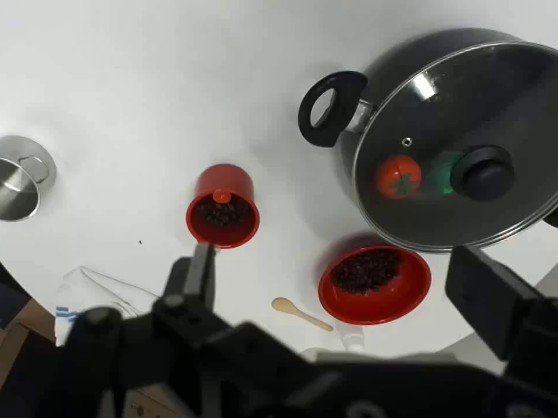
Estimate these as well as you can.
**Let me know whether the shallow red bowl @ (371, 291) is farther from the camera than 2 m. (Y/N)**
N

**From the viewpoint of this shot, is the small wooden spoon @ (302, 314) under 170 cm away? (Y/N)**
Y

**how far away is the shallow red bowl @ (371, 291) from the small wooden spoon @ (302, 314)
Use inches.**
5.0 in or so.

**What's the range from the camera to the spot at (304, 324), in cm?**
Somewhere near 77.3 cm.

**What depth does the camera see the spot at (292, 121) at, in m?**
The depth is 0.550 m.

